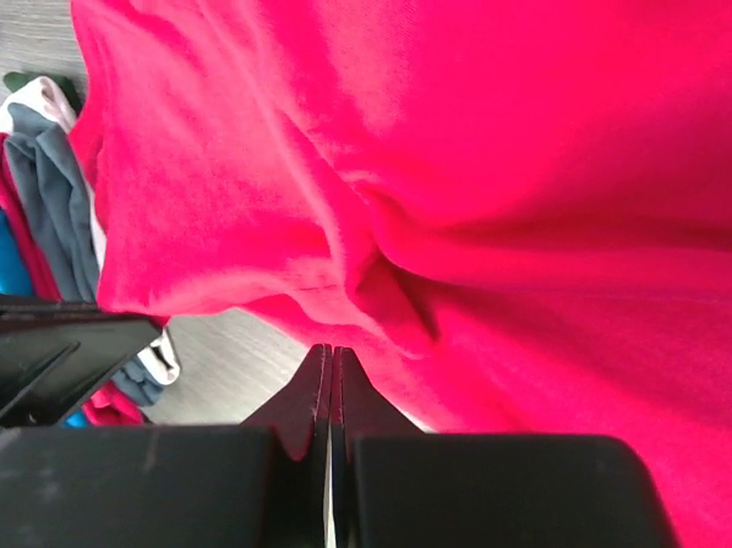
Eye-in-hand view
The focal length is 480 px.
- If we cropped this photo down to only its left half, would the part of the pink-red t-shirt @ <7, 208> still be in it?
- Yes.
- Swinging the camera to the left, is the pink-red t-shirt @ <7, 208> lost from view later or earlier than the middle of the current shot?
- Later.
